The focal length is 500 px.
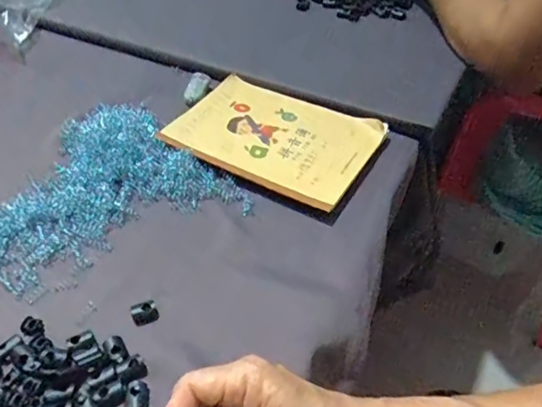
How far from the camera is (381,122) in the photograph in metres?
0.534

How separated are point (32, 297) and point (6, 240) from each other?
7.2 cm

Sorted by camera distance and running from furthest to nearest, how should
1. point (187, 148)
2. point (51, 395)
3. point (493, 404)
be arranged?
point (187, 148), point (51, 395), point (493, 404)

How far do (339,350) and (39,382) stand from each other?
229mm

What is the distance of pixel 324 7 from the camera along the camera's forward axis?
2.458 feet

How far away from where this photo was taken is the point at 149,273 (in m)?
0.431

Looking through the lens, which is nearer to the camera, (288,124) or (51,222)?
(51,222)

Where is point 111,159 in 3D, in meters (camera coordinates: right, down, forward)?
(-0.163, -0.045, 0.507)

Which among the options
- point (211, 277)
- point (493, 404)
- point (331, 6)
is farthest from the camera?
point (331, 6)

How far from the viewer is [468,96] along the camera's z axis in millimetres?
649

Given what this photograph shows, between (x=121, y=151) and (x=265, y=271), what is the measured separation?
0.666 ft

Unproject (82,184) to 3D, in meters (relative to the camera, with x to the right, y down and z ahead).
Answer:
(-0.185, -0.019, 0.490)

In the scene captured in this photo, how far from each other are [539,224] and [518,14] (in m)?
0.333

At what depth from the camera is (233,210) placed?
48.2 cm

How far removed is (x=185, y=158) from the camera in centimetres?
51.7

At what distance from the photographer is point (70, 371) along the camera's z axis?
361 millimetres

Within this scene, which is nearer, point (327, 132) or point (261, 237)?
point (261, 237)

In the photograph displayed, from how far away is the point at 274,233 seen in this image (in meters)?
0.462

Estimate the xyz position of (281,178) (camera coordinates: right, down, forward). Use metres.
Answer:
(0.011, -0.025, 0.496)

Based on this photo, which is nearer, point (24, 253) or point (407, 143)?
point (24, 253)

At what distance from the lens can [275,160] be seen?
51.9 cm

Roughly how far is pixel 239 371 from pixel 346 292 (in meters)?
0.150

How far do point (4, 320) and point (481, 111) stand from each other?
60.1cm
